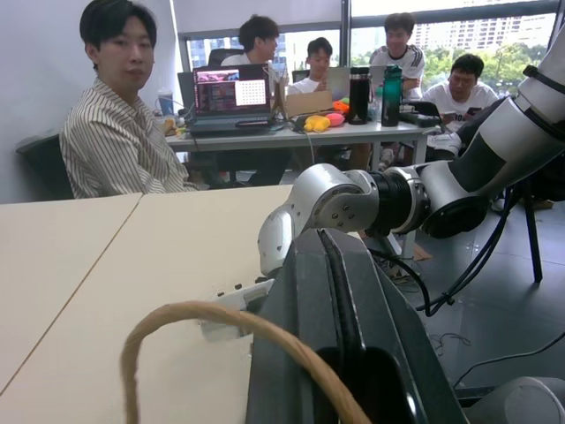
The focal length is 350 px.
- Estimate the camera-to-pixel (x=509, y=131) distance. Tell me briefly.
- Around 0.297 m.
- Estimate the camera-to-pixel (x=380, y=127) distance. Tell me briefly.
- Around 1.110 m.
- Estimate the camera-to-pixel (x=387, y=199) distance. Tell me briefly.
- Around 0.324 m.
